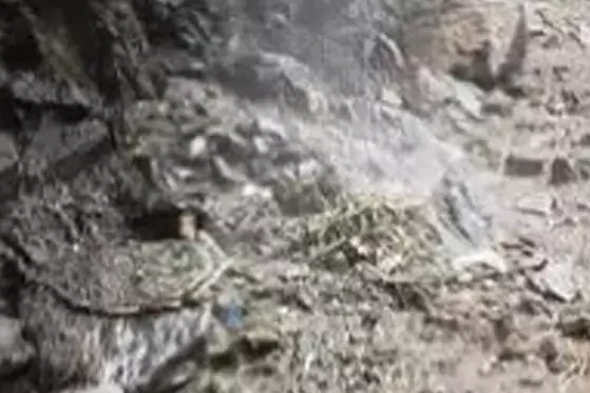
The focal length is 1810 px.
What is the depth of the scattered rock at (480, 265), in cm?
498.0
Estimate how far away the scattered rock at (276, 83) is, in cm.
573.4
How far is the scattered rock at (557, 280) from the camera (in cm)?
490.2
